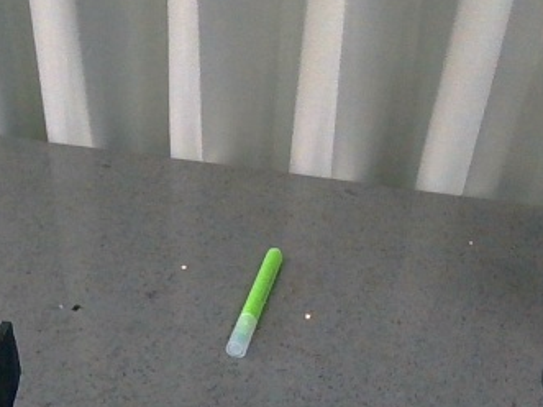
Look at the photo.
The camera's distance to the surface at (48,146) comes out to 0.765 metres.
The distance separating the surface at (46,271) and the surface at (136,396) is roughly 0.169 metres.
Along the camera's viewing axis, the surface at (346,378) is 0.481 metres out.
The depth of the surface at (46,271) is 0.559 metres.
Comparing the surface at (438,251) with the surface at (155,376), the nearer to the camera is the surface at (155,376).
The surface at (136,396) lies at roughly 0.448 metres from the camera.
